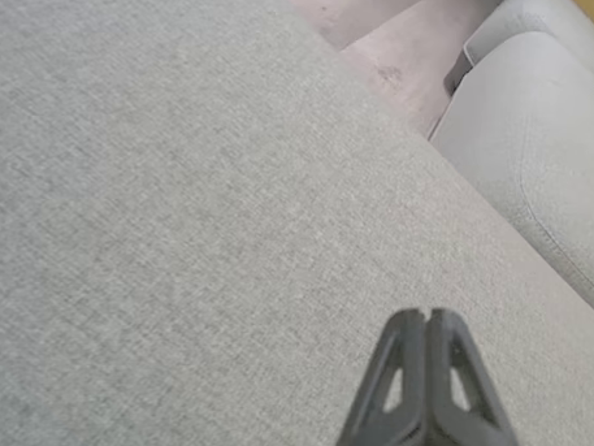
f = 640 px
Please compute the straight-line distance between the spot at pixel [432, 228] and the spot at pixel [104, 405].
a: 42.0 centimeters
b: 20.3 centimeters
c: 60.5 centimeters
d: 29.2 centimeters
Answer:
b
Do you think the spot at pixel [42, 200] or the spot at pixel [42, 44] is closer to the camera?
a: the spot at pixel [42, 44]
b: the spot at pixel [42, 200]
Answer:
b
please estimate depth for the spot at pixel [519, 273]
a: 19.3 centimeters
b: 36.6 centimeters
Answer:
b
